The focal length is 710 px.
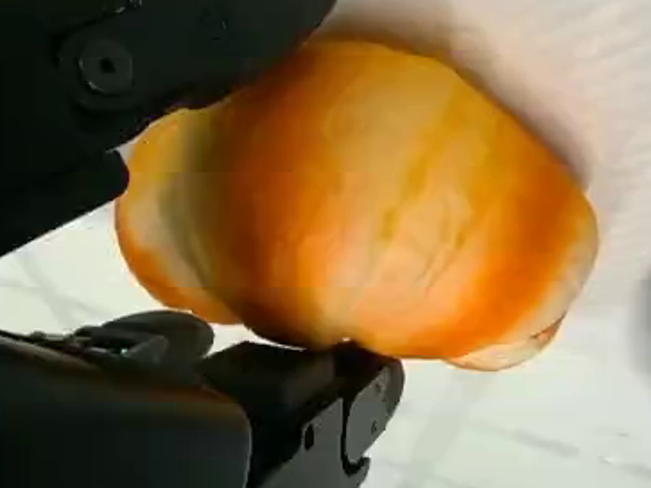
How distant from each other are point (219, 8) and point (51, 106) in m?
0.027

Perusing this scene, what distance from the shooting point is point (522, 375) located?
0.228m

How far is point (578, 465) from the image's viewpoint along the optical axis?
0.278 meters

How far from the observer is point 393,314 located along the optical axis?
0.113 m

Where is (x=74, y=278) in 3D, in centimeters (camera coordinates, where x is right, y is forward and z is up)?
(-9.7, 26.6, -1.4)

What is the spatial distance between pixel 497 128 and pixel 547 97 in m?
0.020

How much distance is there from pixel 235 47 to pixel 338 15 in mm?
42

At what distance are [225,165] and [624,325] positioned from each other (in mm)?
124

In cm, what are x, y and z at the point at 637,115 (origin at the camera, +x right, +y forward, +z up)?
(5.5, 12.9, 2.3)

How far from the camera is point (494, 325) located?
0.123 metres

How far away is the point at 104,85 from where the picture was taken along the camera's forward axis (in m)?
0.078

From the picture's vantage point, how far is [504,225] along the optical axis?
0.117 meters

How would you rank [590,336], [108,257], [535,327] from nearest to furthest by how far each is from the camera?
[535,327] < [590,336] < [108,257]

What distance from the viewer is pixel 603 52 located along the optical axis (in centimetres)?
12.0

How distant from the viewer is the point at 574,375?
0.717 ft

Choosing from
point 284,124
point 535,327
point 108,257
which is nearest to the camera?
point 284,124

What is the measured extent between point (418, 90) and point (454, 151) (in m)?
0.011

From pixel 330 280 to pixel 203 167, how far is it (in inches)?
1.11

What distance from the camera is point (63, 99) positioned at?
76 millimetres

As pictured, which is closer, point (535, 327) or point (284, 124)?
point (284, 124)

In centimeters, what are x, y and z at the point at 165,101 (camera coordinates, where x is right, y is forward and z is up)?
(-2.0, 8.5, 1.8)

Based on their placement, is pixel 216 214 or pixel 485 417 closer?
pixel 216 214
